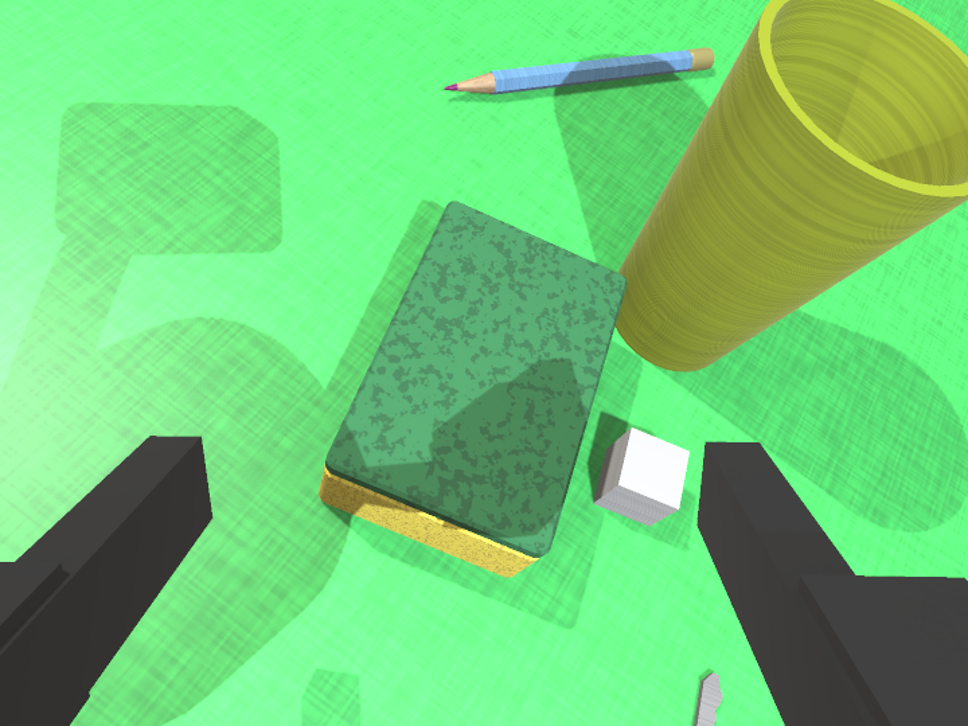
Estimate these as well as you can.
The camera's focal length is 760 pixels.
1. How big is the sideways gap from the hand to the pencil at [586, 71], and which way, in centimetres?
4.1 cm right
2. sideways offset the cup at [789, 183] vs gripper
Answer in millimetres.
74 mm right
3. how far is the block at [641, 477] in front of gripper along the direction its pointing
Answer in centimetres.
approximately 7.5 cm
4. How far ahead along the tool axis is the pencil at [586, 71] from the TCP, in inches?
approximately 8.2 in
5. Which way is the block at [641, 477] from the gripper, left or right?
right
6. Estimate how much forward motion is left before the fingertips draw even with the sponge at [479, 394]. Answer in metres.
approximately 0.066 m
